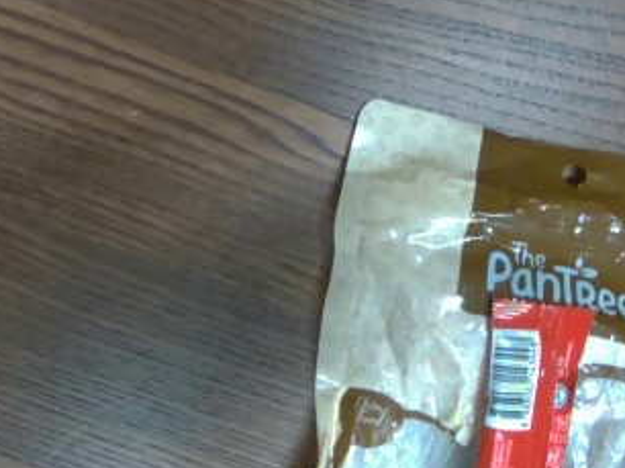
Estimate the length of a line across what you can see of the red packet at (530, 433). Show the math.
Physical span: about 2.7 cm
Edge pixels: (485, 428), (566, 438)
Span in the image = sqrt((566 - 485)^2 + (438 - 428)^2) = 82 px
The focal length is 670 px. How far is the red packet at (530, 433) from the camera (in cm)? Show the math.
Depth = focal length * physical span / span in the image = 670 * 2.7 / 82 = 22.1 cm
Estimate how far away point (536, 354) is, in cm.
21.3
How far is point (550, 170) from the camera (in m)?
0.23
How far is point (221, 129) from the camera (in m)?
0.23
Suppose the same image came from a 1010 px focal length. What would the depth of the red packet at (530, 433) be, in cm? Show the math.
Depth = focal length * physical span / span in the image = 1010 * 2.7 / 82 = 33.3 cm
